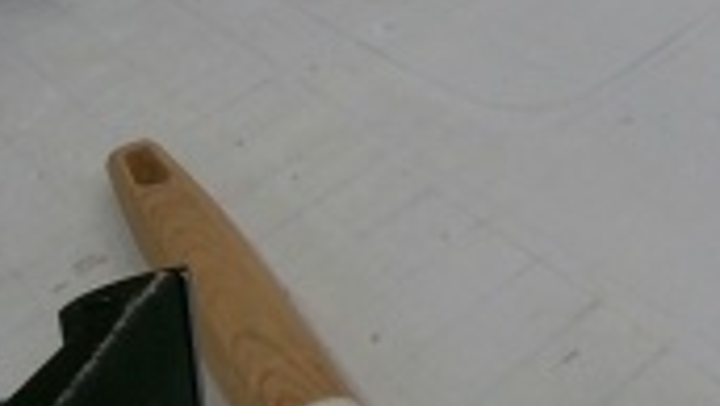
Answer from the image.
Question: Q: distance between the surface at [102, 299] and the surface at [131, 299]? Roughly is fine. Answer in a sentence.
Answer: As the crow flies, the surface at [102, 299] to the surface at [131, 299] is 4 millimetres.

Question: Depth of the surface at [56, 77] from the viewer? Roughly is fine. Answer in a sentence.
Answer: The surface at [56, 77] is at a depth of 318 millimetres.

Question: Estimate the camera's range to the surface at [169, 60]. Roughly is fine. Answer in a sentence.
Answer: In this image, the depth of the surface at [169, 60] is roughly 314 millimetres.

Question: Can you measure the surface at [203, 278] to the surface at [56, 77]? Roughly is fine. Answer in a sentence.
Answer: The segment joining the surface at [203, 278] and the surface at [56, 77] has a length of 143 millimetres.

